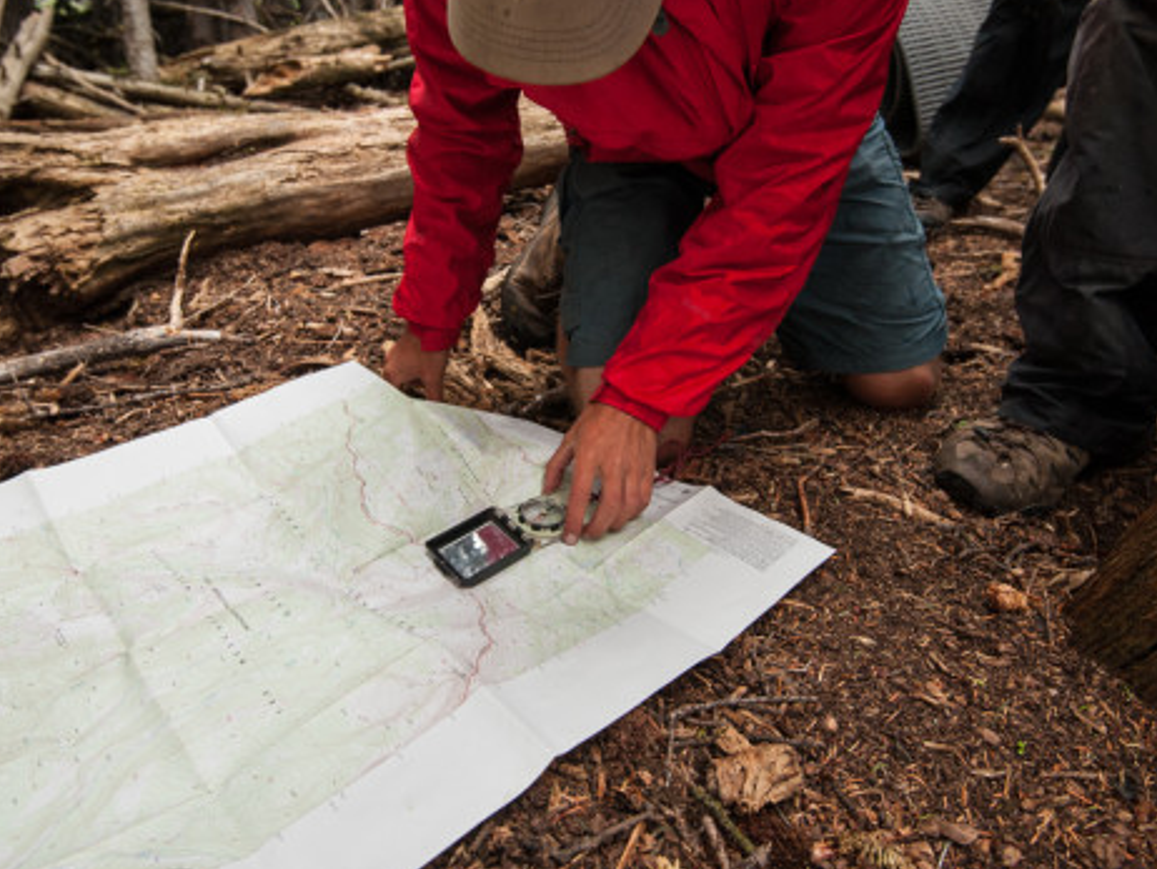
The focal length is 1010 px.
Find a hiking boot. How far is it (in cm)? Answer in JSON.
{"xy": [1005, 467], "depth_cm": 130.6}
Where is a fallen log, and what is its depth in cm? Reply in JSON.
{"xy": [103, 191], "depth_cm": 197.3}
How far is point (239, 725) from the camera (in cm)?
102.4
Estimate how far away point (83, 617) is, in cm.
112.9
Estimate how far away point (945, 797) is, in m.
0.987
